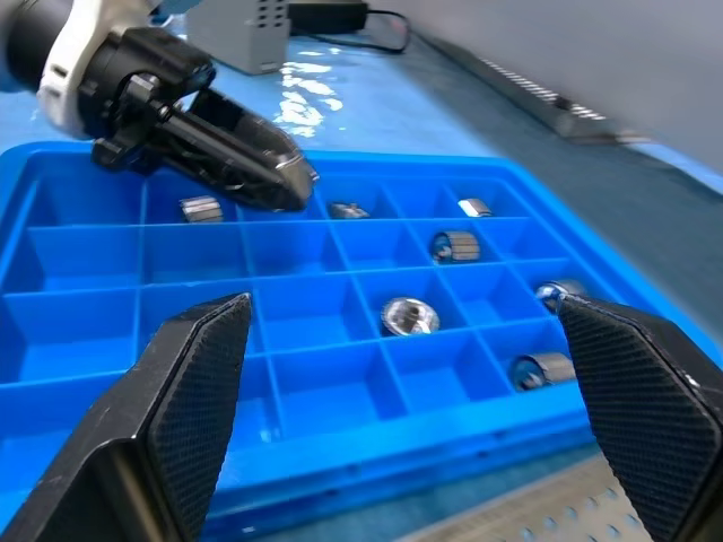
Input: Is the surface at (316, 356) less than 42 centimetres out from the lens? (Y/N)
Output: Y
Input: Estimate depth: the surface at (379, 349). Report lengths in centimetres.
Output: From the viewpoint of this photo, the surface at (379, 349) is 21.5 centimetres away.
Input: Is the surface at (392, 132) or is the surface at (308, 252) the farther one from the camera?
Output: Measured from the camera, the farther of the surface at (392, 132) and the surface at (308, 252) is the surface at (392, 132).
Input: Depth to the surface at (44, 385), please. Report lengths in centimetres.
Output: In camera coordinates, the surface at (44, 385) has a depth of 16.5 centimetres.
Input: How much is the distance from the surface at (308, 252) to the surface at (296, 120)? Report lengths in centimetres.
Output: Straight-line distance, the surface at (308, 252) to the surface at (296, 120): 26.5 centimetres.
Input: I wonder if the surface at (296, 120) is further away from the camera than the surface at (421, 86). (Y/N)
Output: N
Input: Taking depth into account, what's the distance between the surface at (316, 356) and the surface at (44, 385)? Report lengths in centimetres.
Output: The estimated distance from the surface at (44, 385) to the surface at (316, 356) is 10.6 centimetres.
